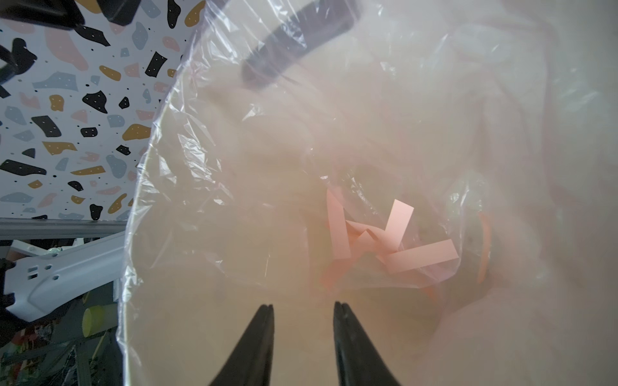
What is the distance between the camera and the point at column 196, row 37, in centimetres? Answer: ~12.7 cm.
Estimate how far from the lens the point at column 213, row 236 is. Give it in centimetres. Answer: ~17.1 cm.
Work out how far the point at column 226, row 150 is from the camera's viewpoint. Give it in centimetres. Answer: ~17.4 cm.
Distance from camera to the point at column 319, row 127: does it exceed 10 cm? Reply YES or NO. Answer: YES.
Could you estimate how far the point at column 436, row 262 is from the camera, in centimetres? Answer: ~23.4 cm.
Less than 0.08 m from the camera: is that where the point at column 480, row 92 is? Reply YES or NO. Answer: NO.
